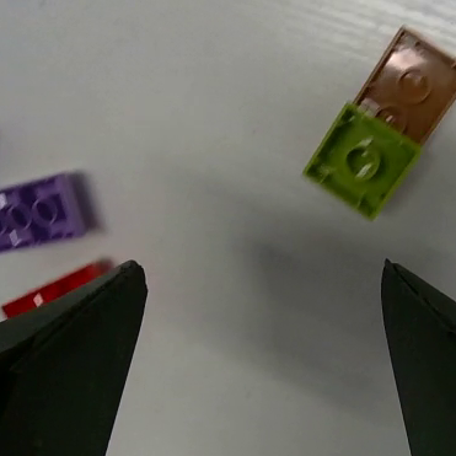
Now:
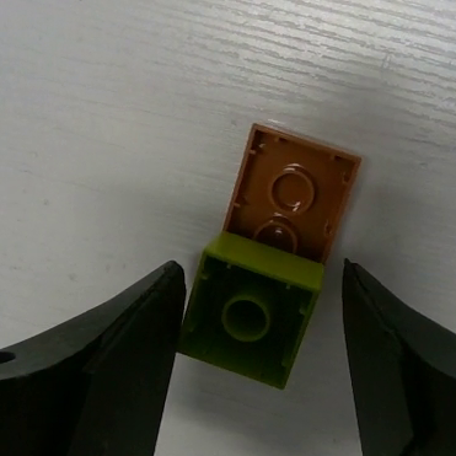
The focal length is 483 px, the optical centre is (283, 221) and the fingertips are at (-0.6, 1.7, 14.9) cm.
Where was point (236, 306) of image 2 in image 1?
[355, 152]
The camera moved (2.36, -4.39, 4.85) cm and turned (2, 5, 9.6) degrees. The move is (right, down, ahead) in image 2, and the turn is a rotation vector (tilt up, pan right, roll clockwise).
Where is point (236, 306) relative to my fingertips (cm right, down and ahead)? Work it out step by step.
Same point in image 1: (355, 152)
Lens distortion: small
Corrected for the turn = (355, 152) rotated by (-2, -5, -9.6) degrees = (301, 162)
Disparity in y = 162 - 306 = -144 px
Pixels from centre = 162 - 221 = -59 px
Depth = (focal length * move down - pixels from centre * move ahead) / disparity = (483 * (-4.39) - (-59) * 4.85) / (-144) = (-2120.37 - (-286.15)) / (-144) = -1834.22 / (-144) = 12.7 cm
Right of the camera = (x - centre x) * depth / focal length = (236 - 283) * 12.7 / 483 = -1.2 cm
Down from the camera = (y - centre y) * depth / focal length = (306 - 221) * 12.7 / 483 = 2.2 cm
From the fingertips = (right, down, depth) - fingertips = (-1.2, 2.2, 12.7) - (-0.6, 1.7, 14.9) = (-0.6, 0.5, -2.2) cm
Between the fingers? maybe
